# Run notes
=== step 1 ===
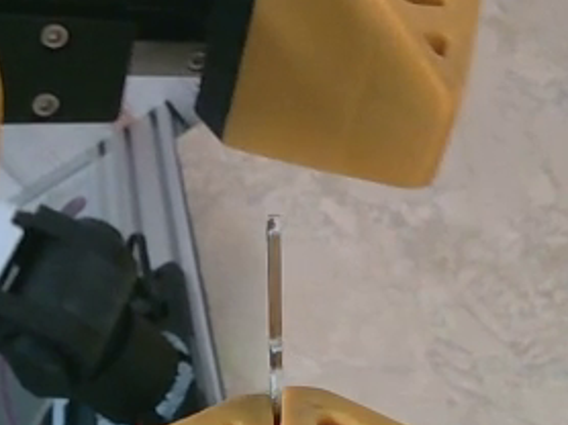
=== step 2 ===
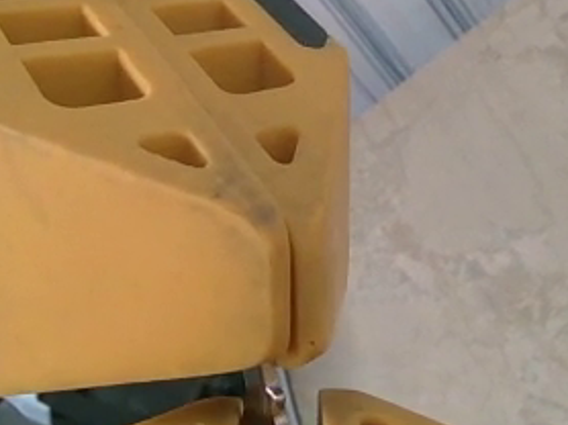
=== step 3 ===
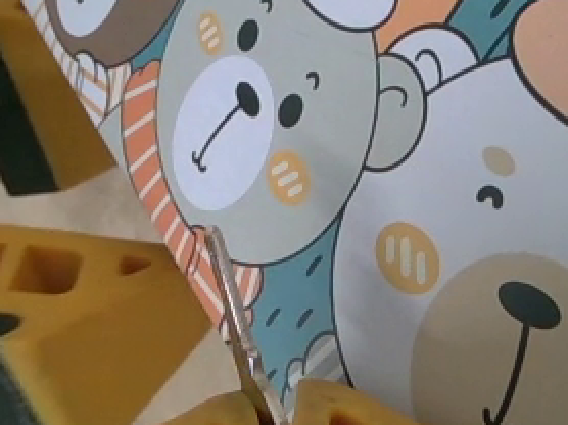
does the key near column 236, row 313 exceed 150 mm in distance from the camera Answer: no
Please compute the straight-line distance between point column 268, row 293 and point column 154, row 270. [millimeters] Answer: Best guess: 37 mm.
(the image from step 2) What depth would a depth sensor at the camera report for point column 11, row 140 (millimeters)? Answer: The camera is 72 mm from point column 11, row 140.
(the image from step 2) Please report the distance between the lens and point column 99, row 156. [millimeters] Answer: Approximately 71 mm.
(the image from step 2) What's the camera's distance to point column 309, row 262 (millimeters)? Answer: I'd say 73 mm.
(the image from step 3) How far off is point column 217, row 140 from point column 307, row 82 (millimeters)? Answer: Around 19 mm, point to point.
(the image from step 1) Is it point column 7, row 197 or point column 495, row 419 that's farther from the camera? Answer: The more distant is point column 7, row 197.
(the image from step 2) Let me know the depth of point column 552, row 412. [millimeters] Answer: The camera is 411 mm from point column 552, row 412.
